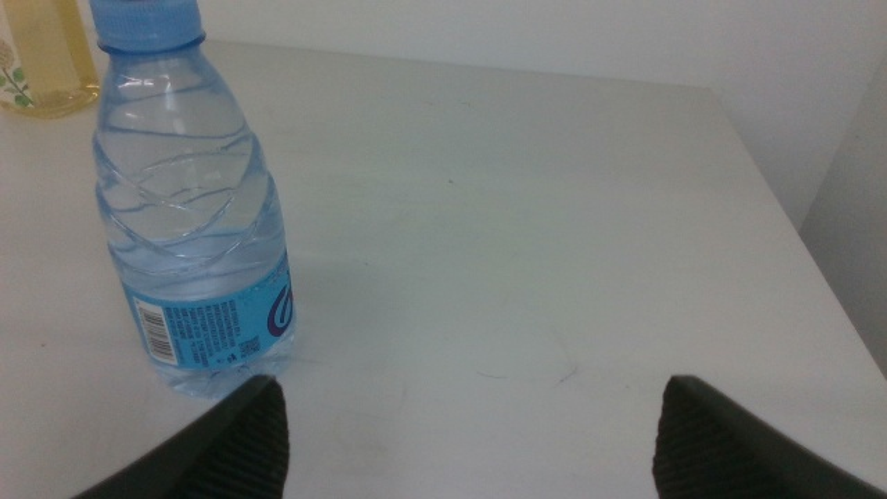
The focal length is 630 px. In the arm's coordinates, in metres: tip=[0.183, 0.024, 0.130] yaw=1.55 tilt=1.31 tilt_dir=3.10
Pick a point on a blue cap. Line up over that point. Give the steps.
Blue cap: at (147, 25)
Going straight down, the gripper lands: below the image
Offset right in the image ≈ -0.096 m
Offset up in the image ≈ 0.111 m
Image right, in the arm's axes = (cos(yaw), sin(yaw)) = (cos(1.55), sin(1.55)) = (0.021, 1.000)
Image up, in the arm's axes = (-sin(yaw), cos(yaw)) = (-1.000, 0.021)
Move = offset right · image right + offset up · image up = -0.096 · (0.021, 1.000) + 0.111 · (-1.000, 0.021) = (-0.113, -0.094) m
New position = tip + move = (0.183, 0.024) + (-0.113, -0.094) = (0.070, -0.070) m
Distance to move = √((-0.113)² + (-0.094)²) = 0.147 m
Already lined up (within 0.02 m)? 0.147 ≥ 0.02, so no
